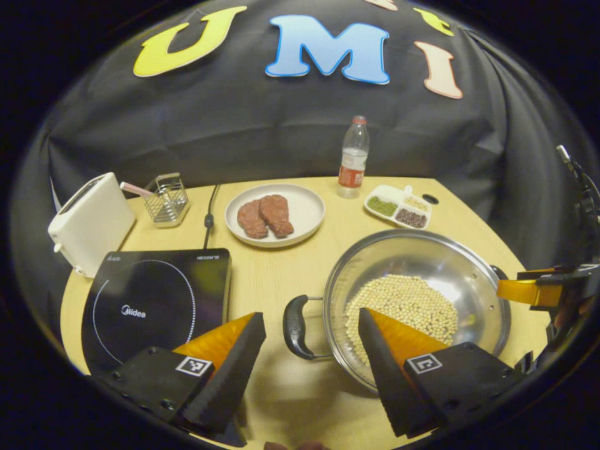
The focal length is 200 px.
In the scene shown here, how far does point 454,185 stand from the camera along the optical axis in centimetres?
61.9

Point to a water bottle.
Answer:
(354, 157)

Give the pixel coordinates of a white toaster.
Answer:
(89,222)

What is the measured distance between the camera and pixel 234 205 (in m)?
0.43

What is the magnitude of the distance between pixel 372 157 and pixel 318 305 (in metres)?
0.50

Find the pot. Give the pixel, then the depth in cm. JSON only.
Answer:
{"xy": [417, 300], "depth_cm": 22.9}

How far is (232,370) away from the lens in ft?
0.22

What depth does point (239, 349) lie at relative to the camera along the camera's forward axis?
8.9cm

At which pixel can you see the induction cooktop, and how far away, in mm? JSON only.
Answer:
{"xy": [154, 303], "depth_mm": 190}

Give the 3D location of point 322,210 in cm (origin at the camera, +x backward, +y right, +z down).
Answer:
(-40.4, 4.5, -3.3)

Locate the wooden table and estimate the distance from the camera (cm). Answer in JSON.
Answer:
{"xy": [283, 269], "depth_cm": 31.4}

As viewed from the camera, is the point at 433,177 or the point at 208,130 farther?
the point at 433,177

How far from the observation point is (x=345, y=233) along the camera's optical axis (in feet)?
1.25

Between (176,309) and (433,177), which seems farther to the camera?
(433,177)

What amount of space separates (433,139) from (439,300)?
57.2 cm

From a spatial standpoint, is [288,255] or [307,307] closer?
[307,307]

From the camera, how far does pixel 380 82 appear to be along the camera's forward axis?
0.37 meters

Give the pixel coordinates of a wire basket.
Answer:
[166,199]

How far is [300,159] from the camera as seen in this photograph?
549 mm

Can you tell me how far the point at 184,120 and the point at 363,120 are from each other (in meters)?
0.46

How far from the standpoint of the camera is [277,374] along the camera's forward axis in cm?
17.4

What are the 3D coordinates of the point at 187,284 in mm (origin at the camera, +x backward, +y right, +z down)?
(-223, -149, 87)

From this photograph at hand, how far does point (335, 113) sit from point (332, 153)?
0.14 metres
